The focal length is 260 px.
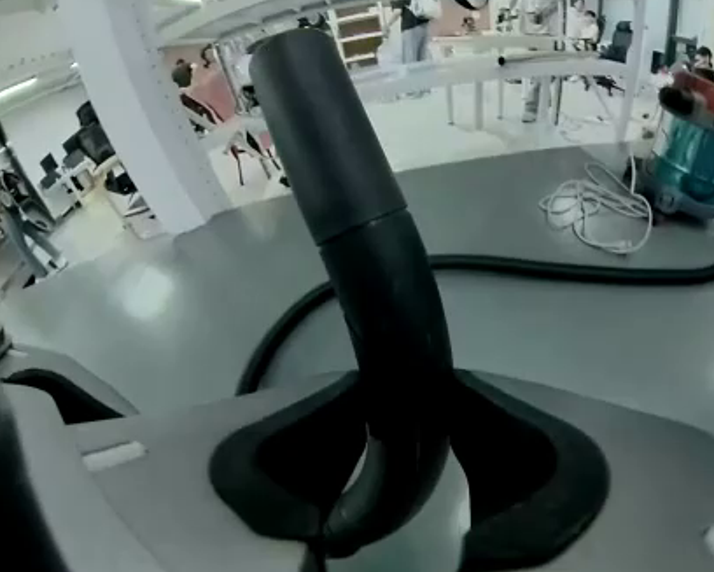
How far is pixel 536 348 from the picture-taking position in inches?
16.97

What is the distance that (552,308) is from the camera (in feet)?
1.523

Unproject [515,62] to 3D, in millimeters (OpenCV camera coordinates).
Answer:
(544, -797, 625)

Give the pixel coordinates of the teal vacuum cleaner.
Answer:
[699,163]

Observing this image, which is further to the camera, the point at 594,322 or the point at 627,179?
the point at 627,179

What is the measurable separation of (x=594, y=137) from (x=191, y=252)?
2.809 meters

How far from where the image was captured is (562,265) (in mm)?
498

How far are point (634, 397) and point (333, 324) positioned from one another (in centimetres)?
61.2

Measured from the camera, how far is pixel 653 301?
0.375 m

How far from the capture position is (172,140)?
0.827 metres

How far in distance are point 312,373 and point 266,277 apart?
333 millimetres

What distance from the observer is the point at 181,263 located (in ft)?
3.015

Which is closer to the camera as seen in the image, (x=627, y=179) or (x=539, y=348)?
(x=539, y=348)

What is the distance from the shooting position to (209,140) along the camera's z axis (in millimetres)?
895

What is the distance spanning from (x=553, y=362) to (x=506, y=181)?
0.652 metres

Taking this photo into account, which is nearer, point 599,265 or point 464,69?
point 599,265

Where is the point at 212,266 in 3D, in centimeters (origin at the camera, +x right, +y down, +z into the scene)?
(-47.8, -5.1, 85.2)

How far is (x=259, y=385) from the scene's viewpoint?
1.795ft
